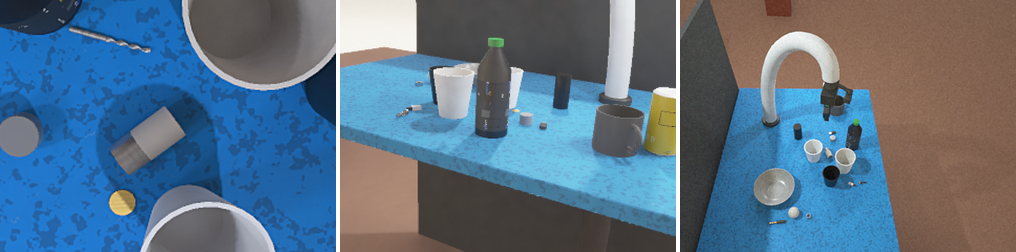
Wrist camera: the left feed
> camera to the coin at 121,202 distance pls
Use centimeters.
38.7 cm
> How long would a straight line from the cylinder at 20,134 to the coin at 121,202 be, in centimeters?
9.1 cm
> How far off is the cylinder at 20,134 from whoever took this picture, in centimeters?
35.4 cm
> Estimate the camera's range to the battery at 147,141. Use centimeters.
35.9 cm
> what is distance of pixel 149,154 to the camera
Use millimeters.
362 mm
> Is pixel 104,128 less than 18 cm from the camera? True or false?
False
